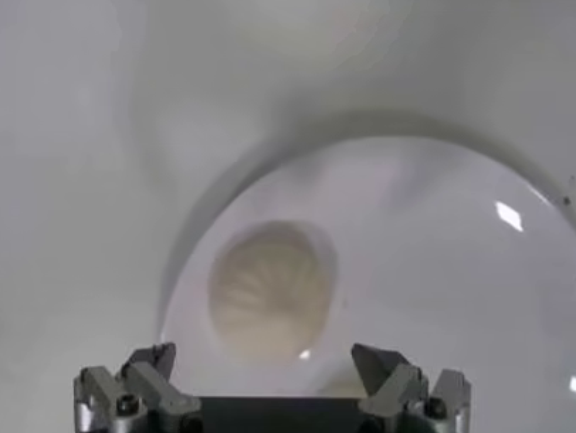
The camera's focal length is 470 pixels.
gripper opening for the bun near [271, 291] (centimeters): 9
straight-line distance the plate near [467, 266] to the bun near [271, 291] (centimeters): 14
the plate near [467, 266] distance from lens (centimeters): 33
